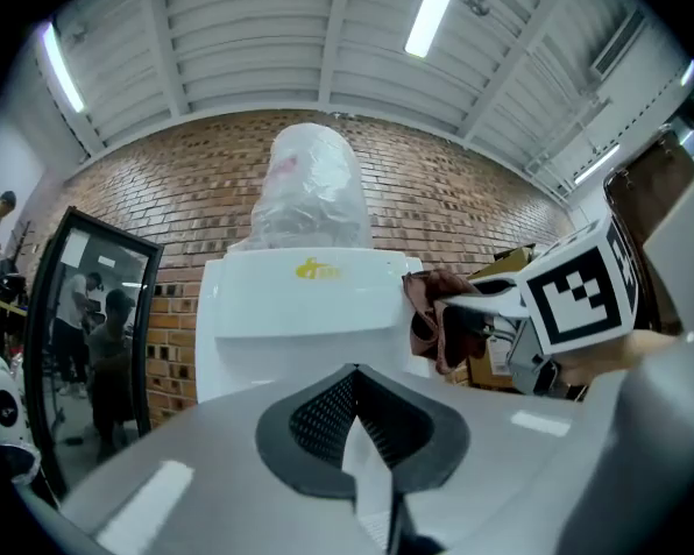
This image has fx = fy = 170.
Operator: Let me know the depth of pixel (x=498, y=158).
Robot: Roughly 1533 millimetres
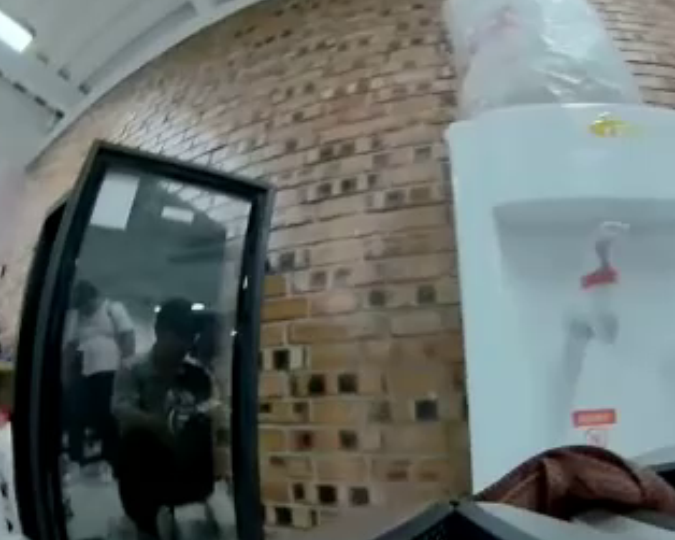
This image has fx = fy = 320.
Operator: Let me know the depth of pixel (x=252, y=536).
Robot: Roughly 465 millimetres
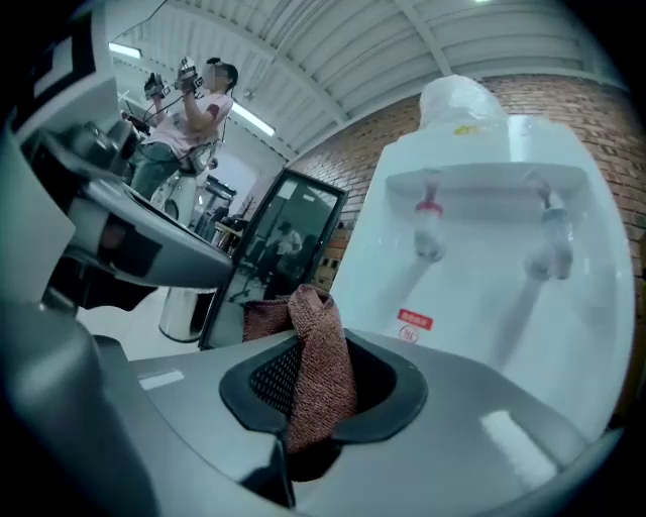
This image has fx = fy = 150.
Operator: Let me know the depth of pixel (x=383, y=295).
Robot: Roughly 159 millimetres
